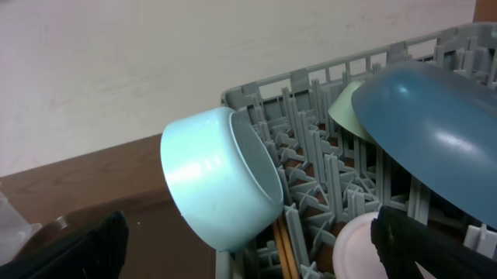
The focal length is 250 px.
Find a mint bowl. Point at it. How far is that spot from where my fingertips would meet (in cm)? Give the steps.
Where the fingertips would meet: pixel (245, 230), depth ≈ 9.5 cm
Mint bowl: pixel (210, 178), depth ≈ 16.1 cm
Ahead = object depth − fingertip depth = 16.1 − 9.5 = 6.6 cm
Right of the fingertips ≈ -2.2 cm
Down from the fingertips ≈ -0.9 cm
Total distance = √(ahead² + right² + down²) = √(6.6² + (-2.2)² + (-0.9)²) = 7.0 cm
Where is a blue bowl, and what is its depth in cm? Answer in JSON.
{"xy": [435, 125], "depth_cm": 17.0}
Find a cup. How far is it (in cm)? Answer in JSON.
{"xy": [357, 248], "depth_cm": 14.1}
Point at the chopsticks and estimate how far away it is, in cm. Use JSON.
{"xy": [286, 248], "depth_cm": 24.0}
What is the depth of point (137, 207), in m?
0.396
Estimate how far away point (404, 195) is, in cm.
27.1
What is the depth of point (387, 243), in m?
0.087
